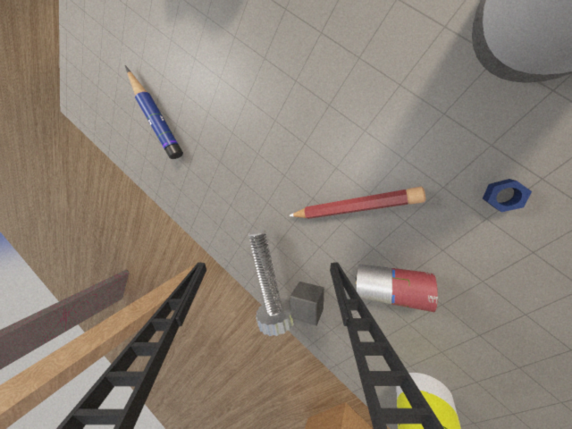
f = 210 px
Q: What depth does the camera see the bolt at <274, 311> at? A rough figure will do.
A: ~20 cm
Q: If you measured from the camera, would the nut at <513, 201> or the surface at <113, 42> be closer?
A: the nut at <513, 201>
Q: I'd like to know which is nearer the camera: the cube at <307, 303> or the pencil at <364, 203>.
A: the pencil
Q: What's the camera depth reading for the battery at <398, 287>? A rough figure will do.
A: ~14 cm
